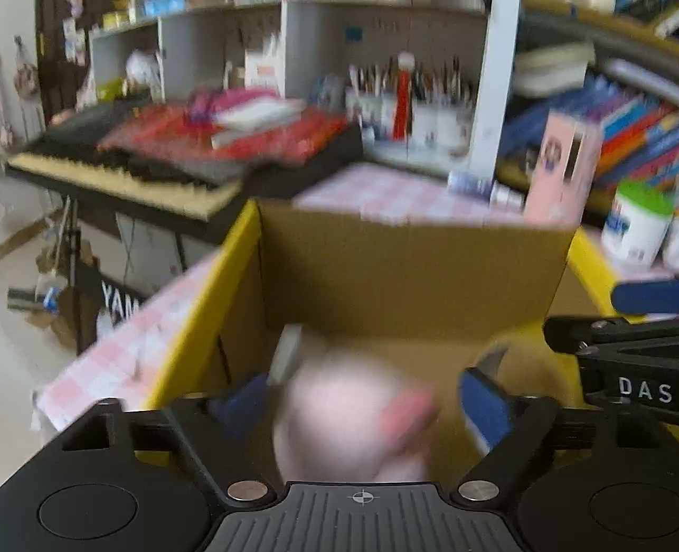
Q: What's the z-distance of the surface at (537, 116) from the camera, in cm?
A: 55.9 centimetres
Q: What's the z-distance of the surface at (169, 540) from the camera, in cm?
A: 4.5 centimetres
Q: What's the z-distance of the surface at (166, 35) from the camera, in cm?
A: 81.0 centimetres
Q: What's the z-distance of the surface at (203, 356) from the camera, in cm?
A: 17.2 centimetres
